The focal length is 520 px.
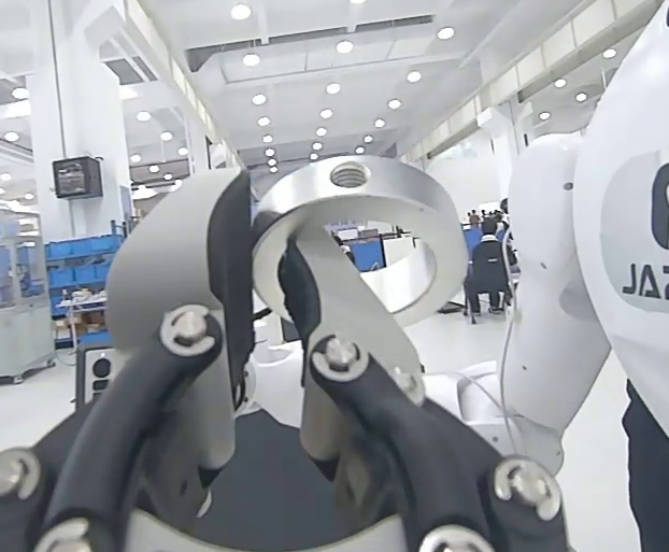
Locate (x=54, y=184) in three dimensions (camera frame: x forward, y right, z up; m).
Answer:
(5.416, -3.170, 1.019)

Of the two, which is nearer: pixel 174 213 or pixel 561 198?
pixel 174 213

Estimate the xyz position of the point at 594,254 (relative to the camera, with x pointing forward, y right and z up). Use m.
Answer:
(0.255, 0.121, 0.011)

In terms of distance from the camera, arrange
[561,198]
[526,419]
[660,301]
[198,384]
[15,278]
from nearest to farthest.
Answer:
1. [198,384]
2. [660,301]
3. [561,198]
4. [526,419]
5. [15,278]

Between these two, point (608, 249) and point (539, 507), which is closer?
point (539, 507)

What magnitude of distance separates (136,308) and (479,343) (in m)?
4.983

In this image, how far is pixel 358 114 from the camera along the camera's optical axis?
25.803 ft

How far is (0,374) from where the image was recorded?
17.195ft

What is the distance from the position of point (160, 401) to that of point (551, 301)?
0.435 metres

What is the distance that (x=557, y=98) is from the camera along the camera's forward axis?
7708 millimetres

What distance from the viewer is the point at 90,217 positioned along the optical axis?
5671mm

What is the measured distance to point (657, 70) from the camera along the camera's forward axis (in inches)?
8.39

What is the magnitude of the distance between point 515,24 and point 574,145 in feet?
25.827

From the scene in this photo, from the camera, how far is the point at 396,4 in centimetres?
664.3

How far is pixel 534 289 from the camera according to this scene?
1.537 feet

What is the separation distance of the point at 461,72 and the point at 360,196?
8484 mm

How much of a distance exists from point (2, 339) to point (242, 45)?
4998mm

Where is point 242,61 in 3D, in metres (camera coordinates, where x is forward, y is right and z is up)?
(7.179, -1.320, 3.126)

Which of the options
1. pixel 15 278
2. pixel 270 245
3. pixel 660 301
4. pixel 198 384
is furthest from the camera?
pixel 15 278

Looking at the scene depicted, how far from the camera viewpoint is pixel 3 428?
3.876 m

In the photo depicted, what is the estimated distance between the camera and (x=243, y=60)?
717.0cm

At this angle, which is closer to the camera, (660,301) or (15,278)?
(660,301)

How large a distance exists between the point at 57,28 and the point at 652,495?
6.227 meters
